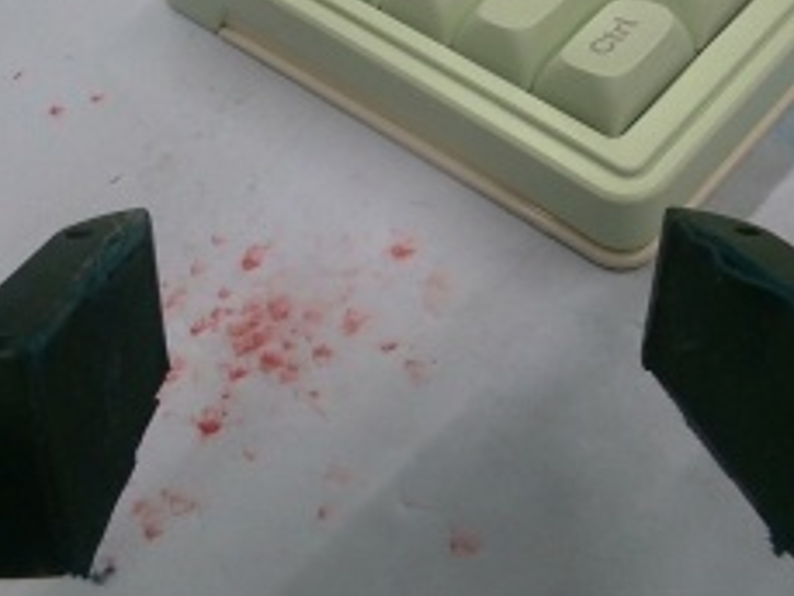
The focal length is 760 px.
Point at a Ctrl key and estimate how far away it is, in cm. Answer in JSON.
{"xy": [618, 60], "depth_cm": 12.2}
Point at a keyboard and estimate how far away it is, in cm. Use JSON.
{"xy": [573, 39], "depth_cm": 12.7}
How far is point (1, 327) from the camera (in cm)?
7.6
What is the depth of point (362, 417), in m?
0.14
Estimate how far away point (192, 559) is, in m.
0.13
